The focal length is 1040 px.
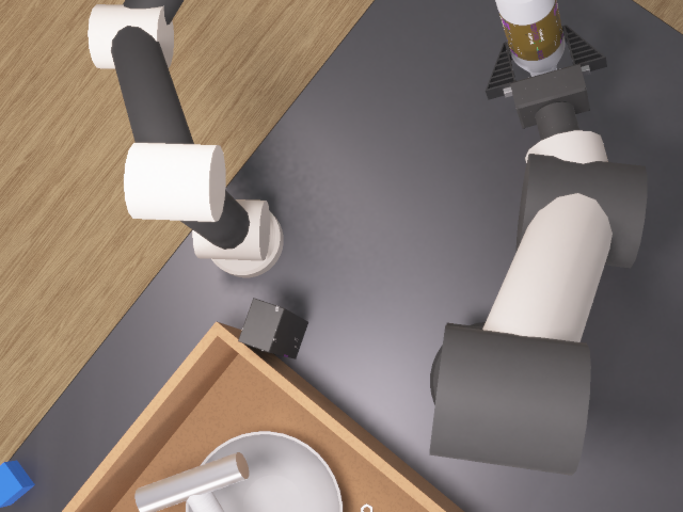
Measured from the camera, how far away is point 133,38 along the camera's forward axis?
1.084 meters

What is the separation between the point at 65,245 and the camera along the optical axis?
7.131ft

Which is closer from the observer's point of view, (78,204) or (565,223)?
(565,223)

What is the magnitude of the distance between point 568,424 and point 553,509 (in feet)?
1.494

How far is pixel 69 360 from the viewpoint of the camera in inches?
84.24

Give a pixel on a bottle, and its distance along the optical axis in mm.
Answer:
(533, 33), 1080 mm

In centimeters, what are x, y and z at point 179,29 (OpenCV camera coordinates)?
(-34.5, -48.4, 221.4)

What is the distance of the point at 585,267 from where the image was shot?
93.6cm

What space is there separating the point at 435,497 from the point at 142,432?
0.320 m

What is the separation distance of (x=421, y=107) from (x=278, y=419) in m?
0.419

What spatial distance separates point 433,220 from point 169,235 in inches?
39.82

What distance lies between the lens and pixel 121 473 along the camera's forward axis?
1.149 metres

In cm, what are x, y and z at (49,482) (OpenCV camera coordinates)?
(-35.5, 27.6, 126.1)

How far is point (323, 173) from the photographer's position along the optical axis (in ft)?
4.201

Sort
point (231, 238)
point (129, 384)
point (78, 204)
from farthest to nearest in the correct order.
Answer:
point (78, 204) > point (129, 384) > point (231, 238)

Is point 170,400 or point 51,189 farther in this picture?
point 51,189

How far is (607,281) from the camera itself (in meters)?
1.230

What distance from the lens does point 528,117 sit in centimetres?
111.6

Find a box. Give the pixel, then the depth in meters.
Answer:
(273, 329), 1.060 meters
